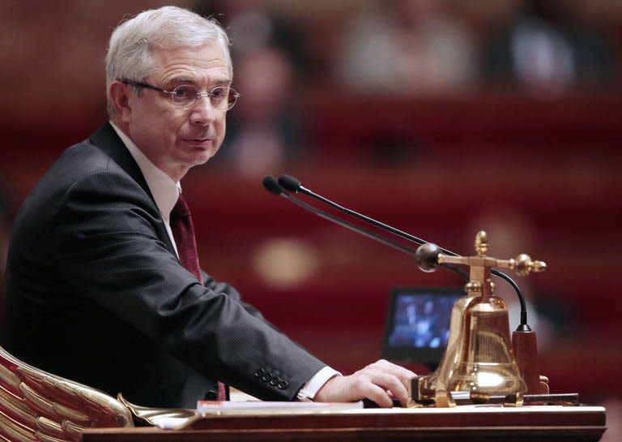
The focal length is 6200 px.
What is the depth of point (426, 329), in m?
10.757
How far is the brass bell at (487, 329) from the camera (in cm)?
1006.3
